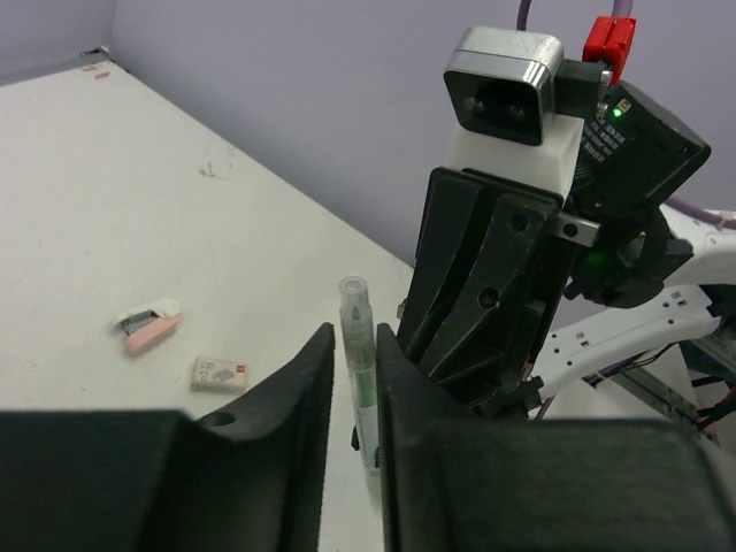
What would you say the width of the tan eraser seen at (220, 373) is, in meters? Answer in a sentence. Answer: The width across the tan eraser seen at (220, 373) works out to 0.032 meters.
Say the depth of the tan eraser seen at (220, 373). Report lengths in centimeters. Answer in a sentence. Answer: Along the camera's viewing axis, the tan eraser seen at (220, 373) is 46.8 centimeters out.
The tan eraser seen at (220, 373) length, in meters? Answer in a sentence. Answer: A ruler laid along the tan eraser seen at (220, 373) would read about 0.057 meters.
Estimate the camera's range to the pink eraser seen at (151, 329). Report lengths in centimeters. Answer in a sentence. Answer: The depth of the pink eraser seen at (151, 329) is 45.3 centimeters.
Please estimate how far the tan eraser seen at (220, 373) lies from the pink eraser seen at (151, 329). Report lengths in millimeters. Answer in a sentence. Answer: distance from the tan eraser seen at (220, 373) to the pink eraser seen at (151, 329) is roughly 82 millimeters
